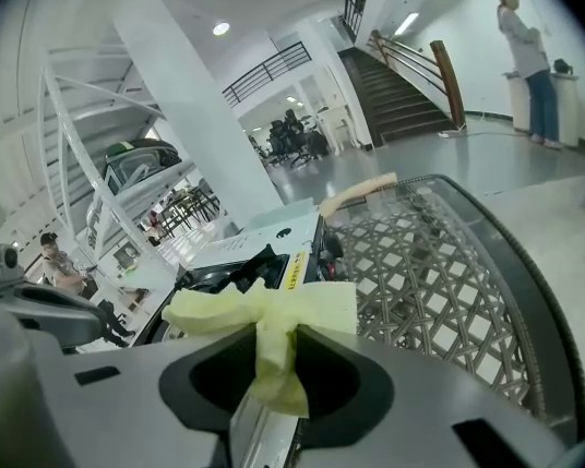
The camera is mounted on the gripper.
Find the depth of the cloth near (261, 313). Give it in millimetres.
97 millimetres from the camera.

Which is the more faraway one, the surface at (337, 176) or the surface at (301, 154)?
I think the surface at (301, 154).

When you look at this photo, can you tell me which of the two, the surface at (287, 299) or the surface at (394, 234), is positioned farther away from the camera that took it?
The surface at (394, 234), by depth.

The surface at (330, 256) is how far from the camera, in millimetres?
182 millimetres or so.

